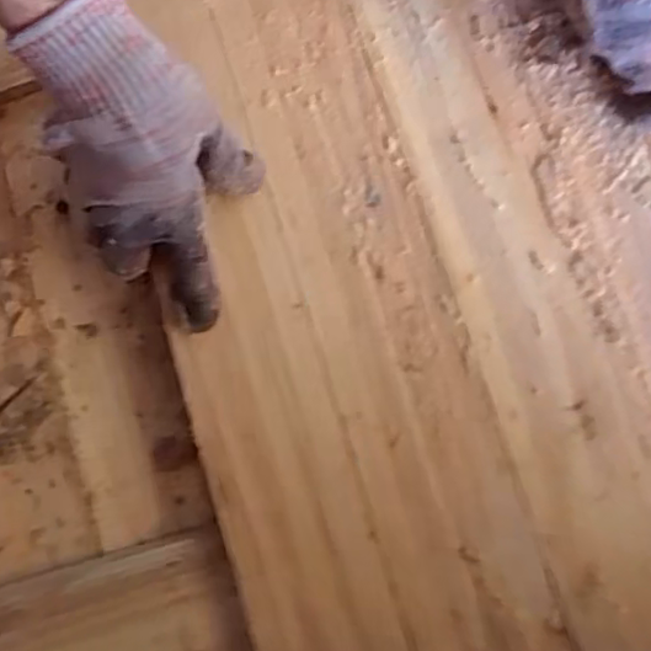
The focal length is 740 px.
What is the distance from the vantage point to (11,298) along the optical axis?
1.338 feet

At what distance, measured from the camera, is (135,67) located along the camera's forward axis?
0.994 ft

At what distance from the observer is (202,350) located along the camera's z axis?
0.38 metres

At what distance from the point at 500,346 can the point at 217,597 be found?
0.631 feet

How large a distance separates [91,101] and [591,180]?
25.7 cm

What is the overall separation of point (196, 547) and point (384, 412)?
0.398 feet

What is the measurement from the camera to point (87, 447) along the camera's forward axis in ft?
1.37

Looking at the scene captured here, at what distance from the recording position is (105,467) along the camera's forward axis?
41.9 centimetres

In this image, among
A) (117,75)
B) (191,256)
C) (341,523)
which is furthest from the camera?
(341,523)

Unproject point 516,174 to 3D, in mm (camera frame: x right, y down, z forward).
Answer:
(96, -81, 399)

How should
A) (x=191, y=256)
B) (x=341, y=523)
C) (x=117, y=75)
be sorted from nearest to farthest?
(x=117, y=75) < (x=191, y=256) < (x=341, y=523)

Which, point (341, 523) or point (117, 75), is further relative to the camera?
point (341, 523)

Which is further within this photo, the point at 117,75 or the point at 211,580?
the point at 211,580

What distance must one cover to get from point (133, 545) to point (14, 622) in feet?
0.23

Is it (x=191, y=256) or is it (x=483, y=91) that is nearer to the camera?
(x=191, y=256)

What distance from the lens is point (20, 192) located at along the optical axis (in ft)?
1.34

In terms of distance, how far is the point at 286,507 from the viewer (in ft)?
1.28

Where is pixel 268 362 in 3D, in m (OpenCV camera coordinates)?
(-0.031, 0.017, 0.389)

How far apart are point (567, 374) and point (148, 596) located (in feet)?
0.79

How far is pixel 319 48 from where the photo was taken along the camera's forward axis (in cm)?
38.7

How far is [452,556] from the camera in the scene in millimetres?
402

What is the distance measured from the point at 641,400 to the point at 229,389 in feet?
0.66

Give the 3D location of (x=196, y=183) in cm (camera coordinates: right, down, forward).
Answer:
(-6.1, -6.7, 33.9)
